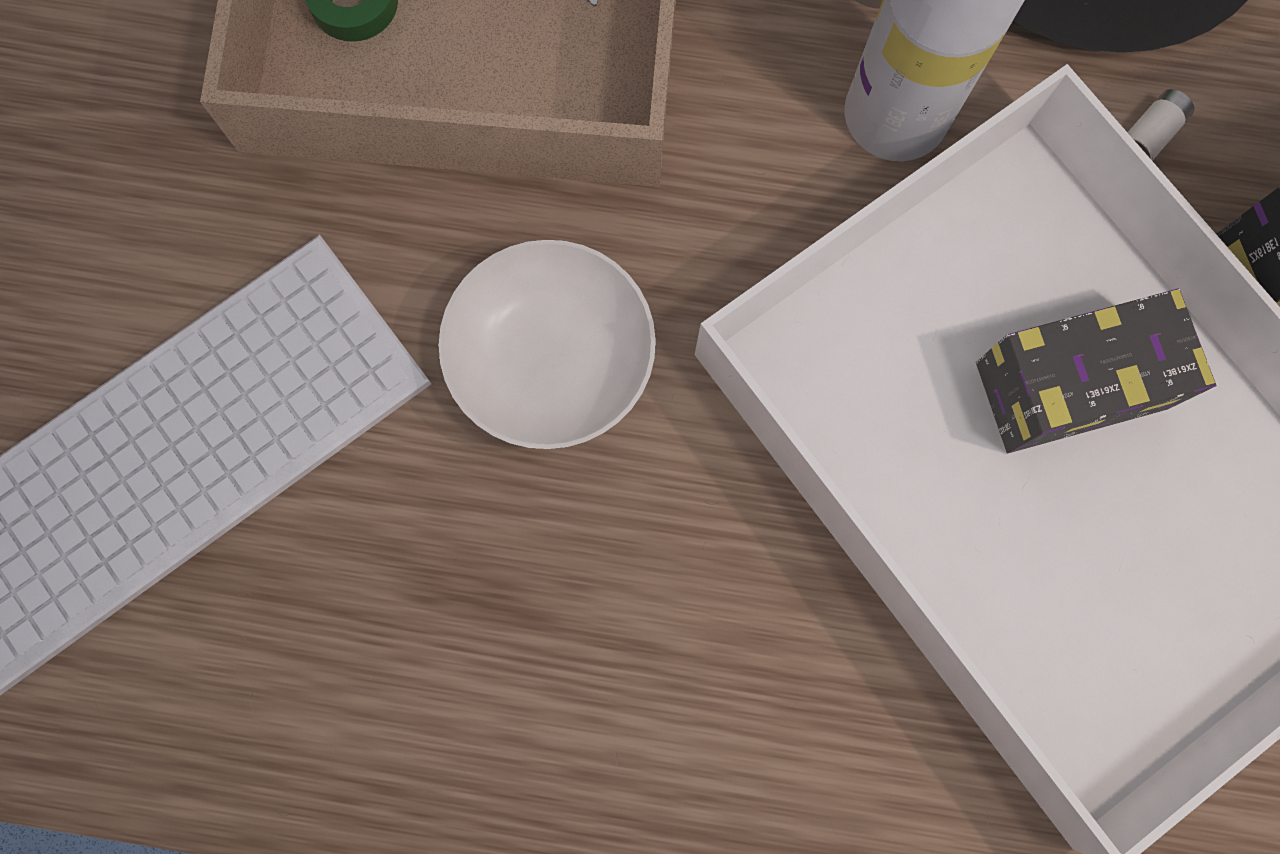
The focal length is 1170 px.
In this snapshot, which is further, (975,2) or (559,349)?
(559,349)

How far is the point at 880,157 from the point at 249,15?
1.476 feet

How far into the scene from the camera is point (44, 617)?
750mm

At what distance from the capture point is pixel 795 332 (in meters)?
0.806

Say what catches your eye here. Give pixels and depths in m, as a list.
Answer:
- keyboard (187,448): 0.773 m
- box (1094,370): 0.730 m

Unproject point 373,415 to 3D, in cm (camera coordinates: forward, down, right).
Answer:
(78.1, -0.8, -17.7)

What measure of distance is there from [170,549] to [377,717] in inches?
6.82

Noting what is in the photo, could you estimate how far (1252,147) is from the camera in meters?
0.840

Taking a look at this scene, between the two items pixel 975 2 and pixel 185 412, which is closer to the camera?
pixel 975 2

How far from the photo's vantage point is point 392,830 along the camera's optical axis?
742 millimetres

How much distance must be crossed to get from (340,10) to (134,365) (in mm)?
287

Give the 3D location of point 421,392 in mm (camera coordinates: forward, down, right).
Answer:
(799, -23, -149)

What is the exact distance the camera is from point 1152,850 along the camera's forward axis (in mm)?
743

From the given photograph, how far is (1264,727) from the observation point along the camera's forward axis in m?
0.699

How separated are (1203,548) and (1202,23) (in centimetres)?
37.3

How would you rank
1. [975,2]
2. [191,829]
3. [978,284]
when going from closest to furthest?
1. [975,2]
2. [191,829]
3. [978,284]

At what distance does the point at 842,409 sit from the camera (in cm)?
79.6

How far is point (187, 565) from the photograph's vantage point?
2.541ft
